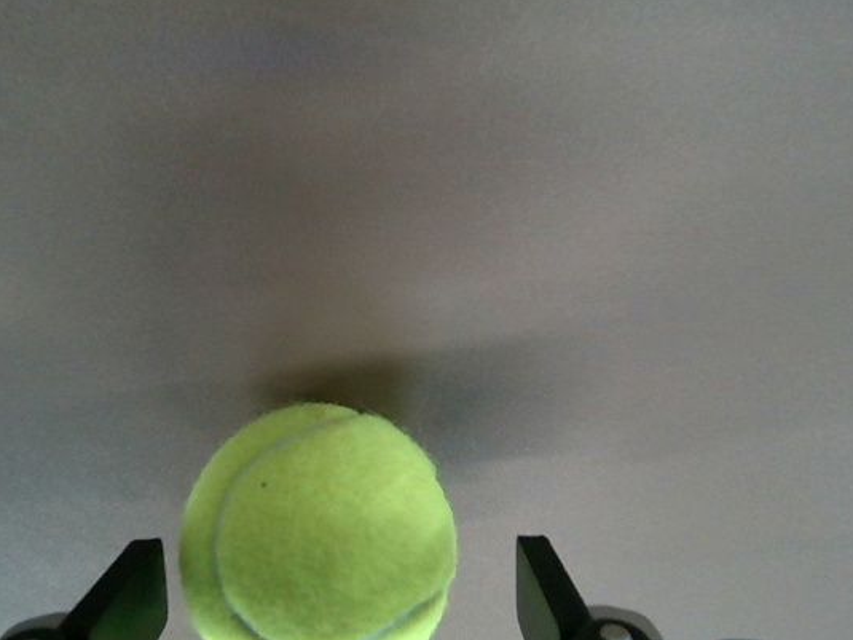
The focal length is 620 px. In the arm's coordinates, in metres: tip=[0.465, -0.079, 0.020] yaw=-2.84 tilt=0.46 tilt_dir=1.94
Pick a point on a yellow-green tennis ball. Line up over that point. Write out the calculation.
Yellow-green tennis ball: at (319, 570)
Where the gripper would land: (341, 549)
Error right in the picture ≈ -0.003 m
Error up in the picture ≈ 0.032 m (measured in the arm's xy plane; from this camera angle, the point appears below the landing spot)
Picture right, in the arm's axes = (cos(yaw), sin(yaw)) = (cos(-2.84), sin(-2.84)) = (-0.955, -0.297)
Picture up, in the arm's axes = (-sin(yaw), cos(yaw)) = (0.297, -0.955)
Move = error right × picture right + error up × picture up = -0.003 × (-0.955, -0.297) + 0.032 × (0.297, -0.955) = (0.012, -0.030) m
Goal = tip + move = (0.465, -0.079) + (0.012, -0.030) = (0.477, -0.109) m
Length of the move = √(0.012² + (-0.030)²) = 0.032 m
Lined up to begin with (within 0.02 m)? 0.032 ≥ 0.02, so no
